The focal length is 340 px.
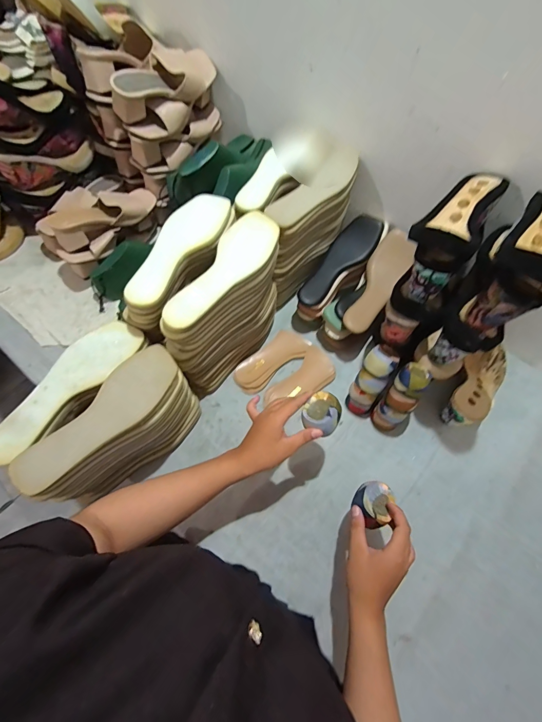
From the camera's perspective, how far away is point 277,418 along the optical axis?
47.0cm

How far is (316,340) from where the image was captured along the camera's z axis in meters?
0.734

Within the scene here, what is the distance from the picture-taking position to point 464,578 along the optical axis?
0.528m

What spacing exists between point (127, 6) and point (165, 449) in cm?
95.6

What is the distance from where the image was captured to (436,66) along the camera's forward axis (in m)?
0.492

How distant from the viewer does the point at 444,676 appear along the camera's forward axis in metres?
0.477

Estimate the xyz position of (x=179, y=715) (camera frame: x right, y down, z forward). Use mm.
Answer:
(-48, 188, 181)

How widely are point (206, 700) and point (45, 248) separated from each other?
937 mm

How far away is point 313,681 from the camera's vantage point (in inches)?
10.14

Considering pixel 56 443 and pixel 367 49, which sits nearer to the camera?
pixel 56 443

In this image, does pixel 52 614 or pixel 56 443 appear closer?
pixel 52 614

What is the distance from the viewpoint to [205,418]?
64.7 centimetres

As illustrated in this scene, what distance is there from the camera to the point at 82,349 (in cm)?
50.3

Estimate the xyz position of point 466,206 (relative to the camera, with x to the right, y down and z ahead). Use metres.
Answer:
(0.277, -0.219, 0.482)

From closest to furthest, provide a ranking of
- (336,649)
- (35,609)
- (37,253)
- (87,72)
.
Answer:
(35,609) → (336,649) → (87,72) → (37,253)

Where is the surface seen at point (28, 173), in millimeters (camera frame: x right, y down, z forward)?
(-519, -402, 732)

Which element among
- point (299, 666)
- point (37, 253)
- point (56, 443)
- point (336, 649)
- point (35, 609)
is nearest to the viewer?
point (35, 609)

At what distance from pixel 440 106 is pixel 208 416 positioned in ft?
2.100

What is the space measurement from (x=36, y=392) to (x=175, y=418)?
19.2 cm

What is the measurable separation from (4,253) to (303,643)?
0.970 m

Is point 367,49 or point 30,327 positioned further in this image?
point 30,327

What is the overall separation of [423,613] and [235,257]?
60.5 cm

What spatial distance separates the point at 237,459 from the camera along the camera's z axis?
1.483 feet
